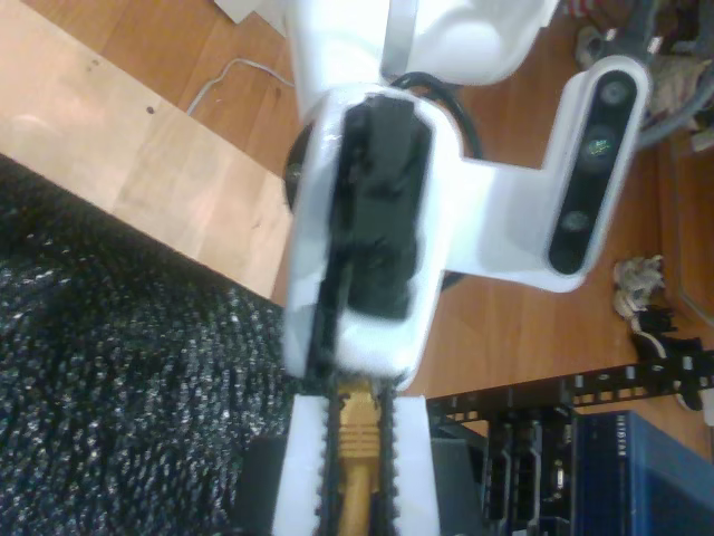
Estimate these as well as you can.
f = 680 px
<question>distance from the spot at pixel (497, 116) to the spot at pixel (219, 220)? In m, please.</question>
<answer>2.134 m.</answer>
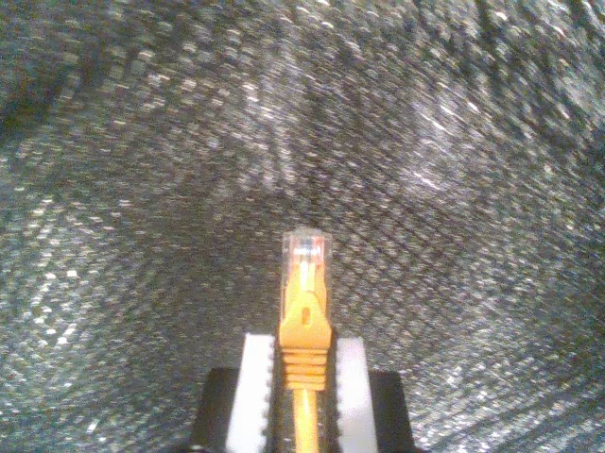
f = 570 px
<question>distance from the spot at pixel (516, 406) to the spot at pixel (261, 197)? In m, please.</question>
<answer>0.180 m.</answer>
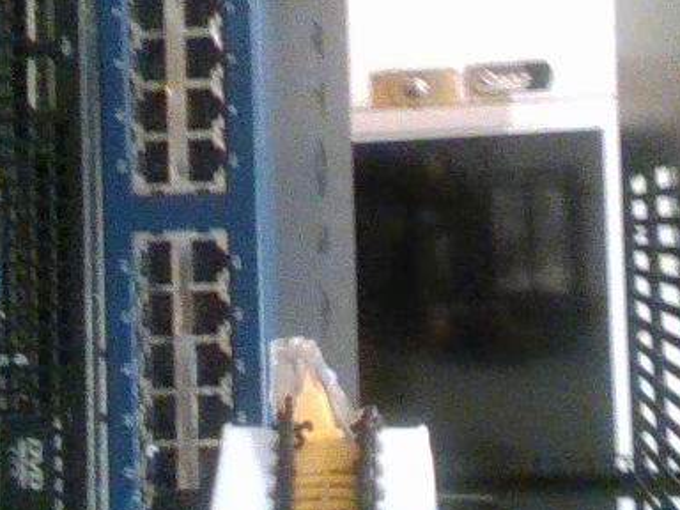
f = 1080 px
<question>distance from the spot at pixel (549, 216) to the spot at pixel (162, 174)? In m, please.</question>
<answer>0.504 m.</answer>
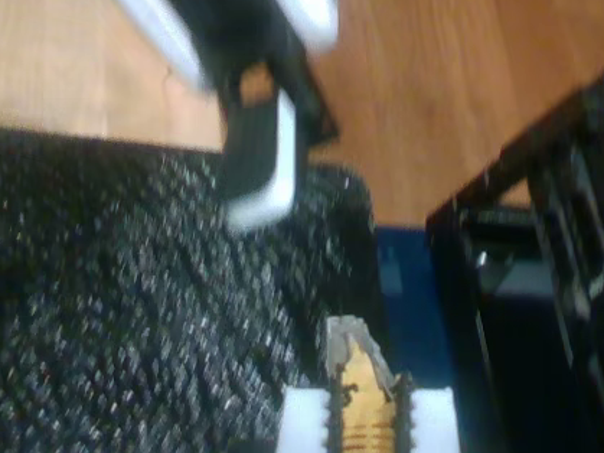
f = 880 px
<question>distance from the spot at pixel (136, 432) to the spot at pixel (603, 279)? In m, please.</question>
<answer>0.282 m.</answer>
